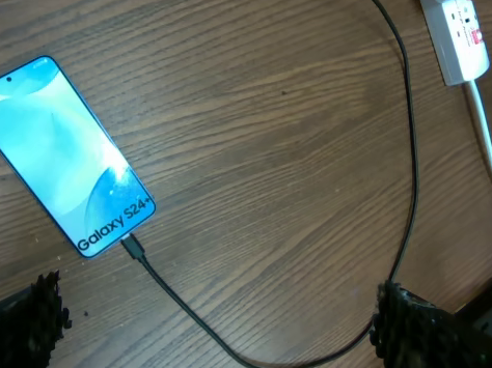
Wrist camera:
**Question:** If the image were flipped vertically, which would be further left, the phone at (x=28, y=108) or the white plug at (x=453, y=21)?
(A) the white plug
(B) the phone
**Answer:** B

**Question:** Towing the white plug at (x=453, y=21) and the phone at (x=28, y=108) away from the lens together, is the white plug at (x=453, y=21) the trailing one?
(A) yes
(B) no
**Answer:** B

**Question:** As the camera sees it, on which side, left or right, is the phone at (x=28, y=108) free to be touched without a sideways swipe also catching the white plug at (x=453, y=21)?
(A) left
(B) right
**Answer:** A

